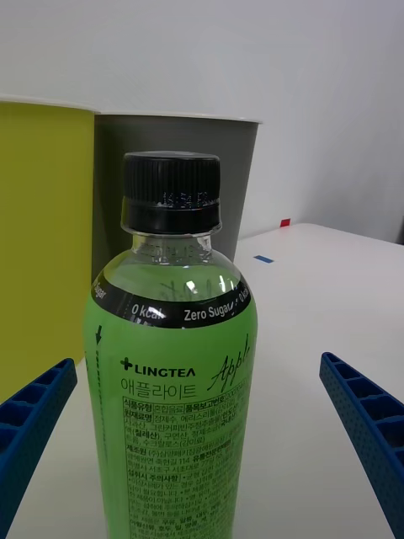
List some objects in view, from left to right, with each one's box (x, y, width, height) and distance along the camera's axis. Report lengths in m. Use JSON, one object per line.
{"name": "yellow-green bucket", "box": [0, 97, 94, 306], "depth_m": 0.219}
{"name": "green plastic bottle", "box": [84, 152, 173, 387], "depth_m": 0.093}
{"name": "gray bucket", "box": [93, 113, 166, 167], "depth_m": 0.336}

